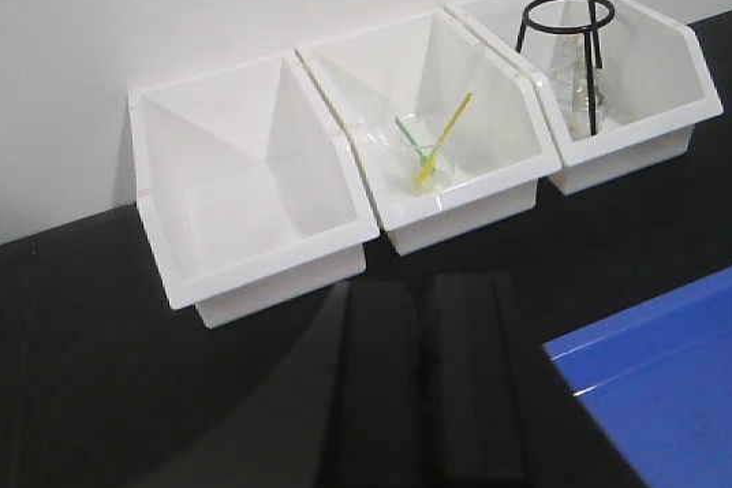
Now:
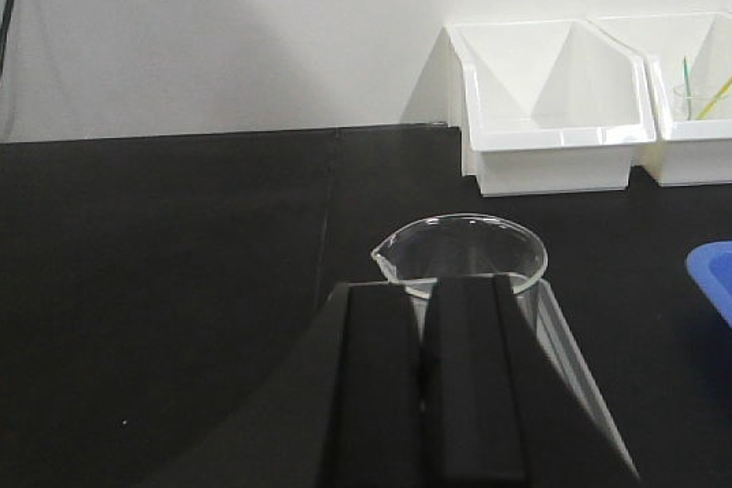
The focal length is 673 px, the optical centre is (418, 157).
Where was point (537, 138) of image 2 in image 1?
[247, 272]
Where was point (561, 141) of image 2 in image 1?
[276, 266]
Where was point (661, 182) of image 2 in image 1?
[400, 252]
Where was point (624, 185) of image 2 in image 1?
[363, 268]
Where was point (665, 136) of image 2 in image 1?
[387, 226]
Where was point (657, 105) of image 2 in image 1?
[372, 194]
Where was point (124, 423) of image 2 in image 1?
out of view
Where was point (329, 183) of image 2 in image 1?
[24, 354]
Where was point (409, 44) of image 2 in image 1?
[92, 124]
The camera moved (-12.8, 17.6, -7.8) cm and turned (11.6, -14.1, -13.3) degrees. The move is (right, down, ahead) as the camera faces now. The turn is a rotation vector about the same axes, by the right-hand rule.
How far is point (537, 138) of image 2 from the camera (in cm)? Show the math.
Same point in image 1: (247, 272)
Lens distortion: small
Without the rotation = (247, 272) rotated by (-11.6, 14.1, 13.3) degrees = (373, 387)
Parallax in y = 387 - 138 = 249 px
Pixels from centre = 387 - 157 = 230 px
Depth = (focal length * move down - pixels from centre * move ahead) / parallax = (673 * 17.6 - 230 * (-7.8)) / 249 = (11844.8 - (-1794)) / 249 = 13638.8 / 249 = 54.8 cm
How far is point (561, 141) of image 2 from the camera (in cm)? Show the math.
Same point in image 1: (276, 266)
Lens distortion: small
Without the rotation = (276, 266) rotated by (-11.6, 14.1, 13.3) degrees = (402, 389)
Parallax in y = 389 - 141 = 248 px
Pixels from centre = 389 - 157 = 232 px
Depth = (focal length * move down - pixels from centre * move ahead) / parallax = (673 * 17.6 - 232 * (-7.8)) / 248 = (11844.8 - (-1809.6)) / 248 = 13654.4 / 248 = 55.1 cm
